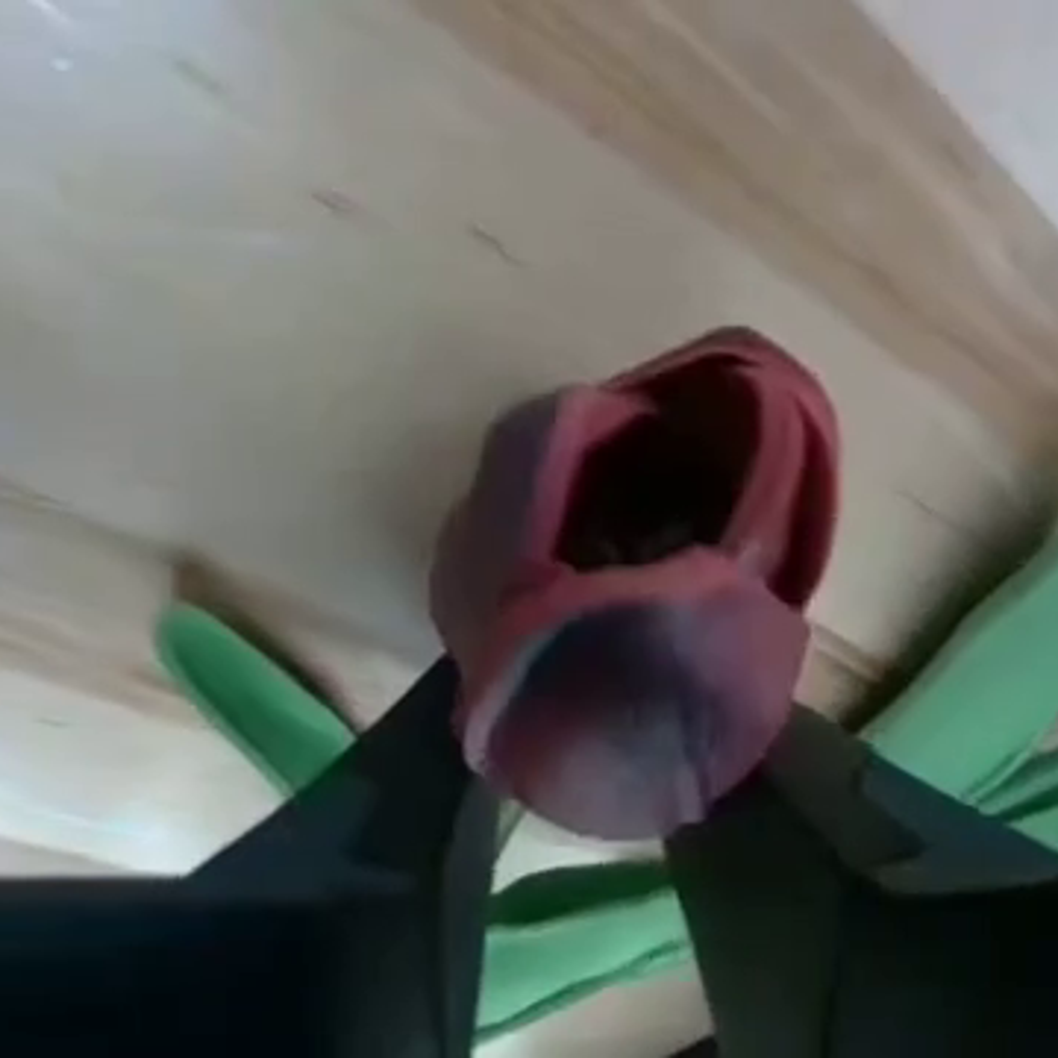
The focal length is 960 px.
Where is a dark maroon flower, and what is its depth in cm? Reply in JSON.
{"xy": [642, 518], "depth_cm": 8.1}
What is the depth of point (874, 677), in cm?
11.6
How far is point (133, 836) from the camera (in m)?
0.122
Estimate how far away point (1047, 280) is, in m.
0.080
